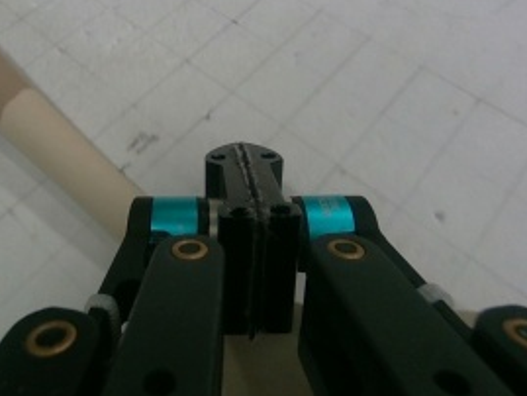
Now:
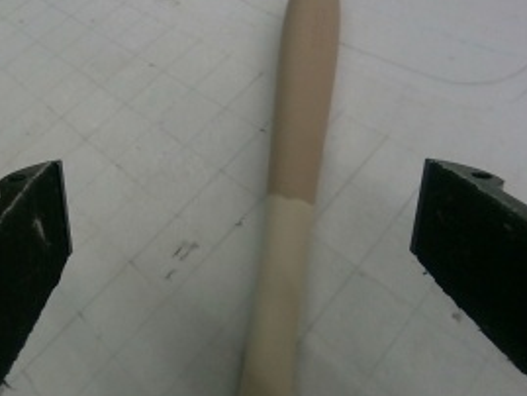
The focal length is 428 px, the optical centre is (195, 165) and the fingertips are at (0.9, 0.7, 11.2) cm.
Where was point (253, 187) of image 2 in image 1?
[223, 79]
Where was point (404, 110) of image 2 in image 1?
[388, 13]
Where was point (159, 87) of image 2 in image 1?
out of view
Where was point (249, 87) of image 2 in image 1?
out of view
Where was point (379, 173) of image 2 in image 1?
[362, 72]
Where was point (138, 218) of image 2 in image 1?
[86, 107]
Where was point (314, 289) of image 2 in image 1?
[292, 184]
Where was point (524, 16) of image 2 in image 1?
out of view
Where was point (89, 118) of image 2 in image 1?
out of view
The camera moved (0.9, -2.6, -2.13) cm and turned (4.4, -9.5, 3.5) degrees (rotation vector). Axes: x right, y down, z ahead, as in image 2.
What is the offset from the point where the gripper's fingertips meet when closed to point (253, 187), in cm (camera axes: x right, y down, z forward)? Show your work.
Same point in image 1: (223, 79)
Lens distortion: small
Without the rotation = (223, 79) rotated by (-4.4, 9.5, -3.5) degrees = (290, 107)
Disparity in y = 107 - 187 = -80 px
Pixels from centre = 107 - 165 = -58 px
Depth = (focal length × move down - pixels from centre × move ahead) / disparity = (428 × (-2.6) - (-58) × (-2.13)) / (-80) = (-1112.8 - 123.54) / (-80) = -1236.34 / (-80) = 15.5 cm
Right of the camera = (x - centre x) × depth / focal length = (253 - 195) × 15.5 / 428 = 2.1 cm
Down from the camera = (y - centre y) × depth / focal length = (187 - 165) × 15.5 / 428 = 0.8 cm
From the fingertips = (right, down, depth) - fingertips = (2.1, 0.8, 15.5) - (0.9, 0.7, 11.2) = (1.2, 0.1, 4.3) cm
Between the fingers? no
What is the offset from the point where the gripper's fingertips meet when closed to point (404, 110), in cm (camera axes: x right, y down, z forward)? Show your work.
Same point in image 1: (388, 13)
Lens distortion: small
Without the rotation = (388, 13) rotated by (-4.4, 9.5, -3.5) degrees = (465, 23)
Disparity in y = 23 - 110 = -87 px
Pixels from centre = 23 - 165 = -142 px
Depth = (focal length × move down - pixels from centre × move ahead) / disparity = (428 × (-2.6) - (-142) × (-2.13)) / (-87) = (-1112.8 - 302.46) / (-87) = -1415.26 / (-87) = 16.3 cm
Right of the camera = (x - centre x) × depth / focal length = (404 - 195) × 16.3 / 428 = 8.0 cm
Down from the camera = (y - centre y) × depth / focal length = (110 - 165) × 16.3 / 428 = -2.1 cm
From the fingertips = (right, down, depth) - fingertips = (8.0, -2.1, 16.3) - (0.9, 0.7, 11.2) = (7.1, -2.8, 5.1) cm
Between the fingers? no
